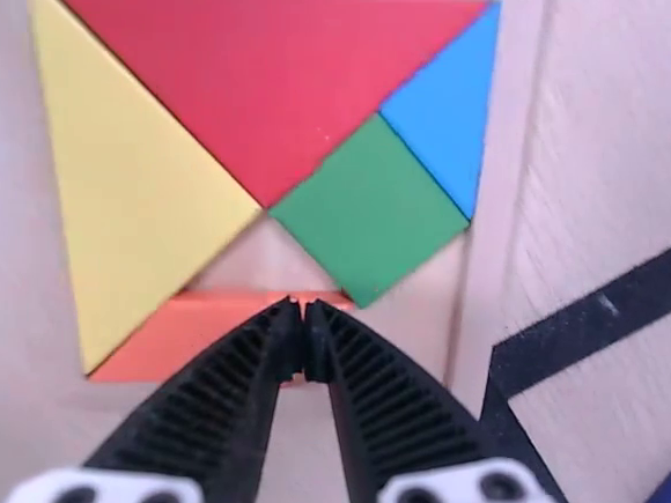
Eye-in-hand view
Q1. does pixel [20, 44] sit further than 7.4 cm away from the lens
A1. Yes

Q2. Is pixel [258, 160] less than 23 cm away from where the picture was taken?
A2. Yes

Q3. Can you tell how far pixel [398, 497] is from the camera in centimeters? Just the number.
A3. 7.4

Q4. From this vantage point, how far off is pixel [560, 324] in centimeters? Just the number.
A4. 15.0

